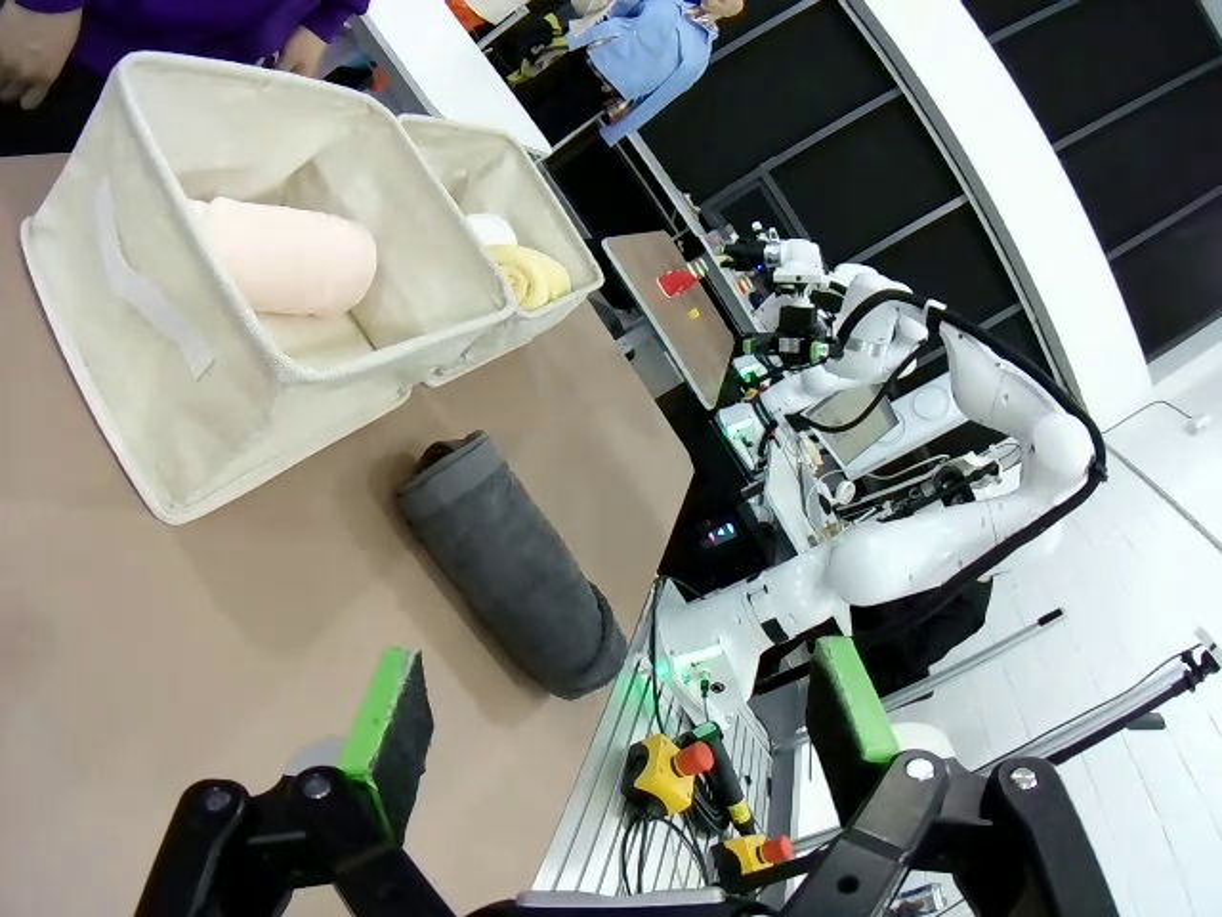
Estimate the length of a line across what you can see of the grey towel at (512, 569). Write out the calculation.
True size ≈ 8.6 cm
Endpoints: (467, 602), (559, 535)
Size in pixels = √((559 − 467)² + (602 − 535)²) = 114 px
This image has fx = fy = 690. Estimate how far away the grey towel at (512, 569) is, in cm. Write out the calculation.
Distance = focal length × true size ÷ size in pixels = 690 × 8.6 ÷ 114 = 52.1 cm
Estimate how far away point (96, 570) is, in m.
0.27
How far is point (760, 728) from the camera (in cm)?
121.6
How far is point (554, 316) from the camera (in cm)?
71.5
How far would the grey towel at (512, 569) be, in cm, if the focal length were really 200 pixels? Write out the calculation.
Distance = focal length × true size ÷ size in pixels = 200 × 8.6 ÷ 114 = 15.1 cm
